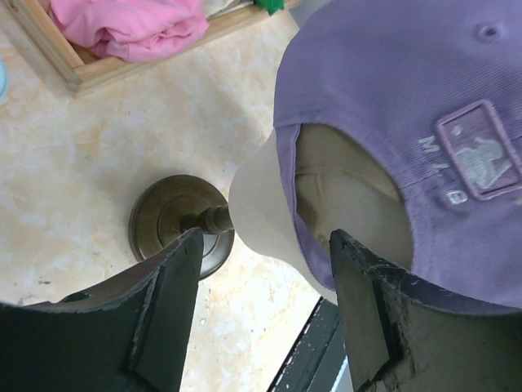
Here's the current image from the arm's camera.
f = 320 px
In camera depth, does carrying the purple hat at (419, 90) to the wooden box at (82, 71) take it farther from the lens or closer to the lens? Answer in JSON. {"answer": "farther"}
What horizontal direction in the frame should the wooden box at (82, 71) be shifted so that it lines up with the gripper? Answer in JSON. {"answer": "right"}
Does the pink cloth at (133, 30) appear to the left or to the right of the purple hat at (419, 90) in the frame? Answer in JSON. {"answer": "left"}
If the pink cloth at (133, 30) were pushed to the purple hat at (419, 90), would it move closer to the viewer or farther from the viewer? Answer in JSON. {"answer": "closer"}
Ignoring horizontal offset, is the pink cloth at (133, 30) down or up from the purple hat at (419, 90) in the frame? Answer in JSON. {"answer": "up"}
